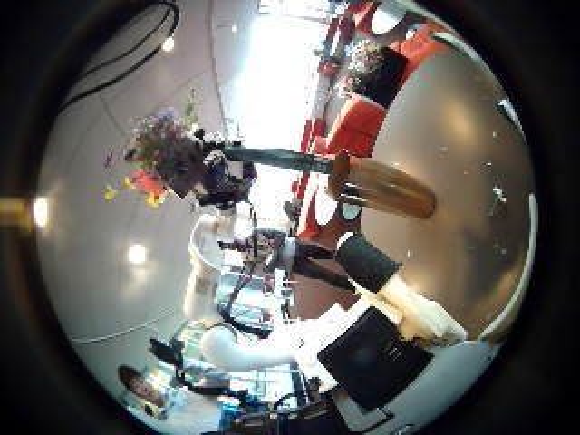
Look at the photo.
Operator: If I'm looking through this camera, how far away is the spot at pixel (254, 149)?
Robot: Close to 0.22 m.
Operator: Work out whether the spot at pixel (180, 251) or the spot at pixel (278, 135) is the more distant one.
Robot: The spot at pixel (278, 135).
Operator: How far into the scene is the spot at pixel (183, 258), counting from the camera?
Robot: Depth: 2.15 m.
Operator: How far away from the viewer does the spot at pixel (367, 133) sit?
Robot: It's roughly 1.21 m from the lens.
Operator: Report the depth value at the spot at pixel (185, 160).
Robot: Around 0.17 m.
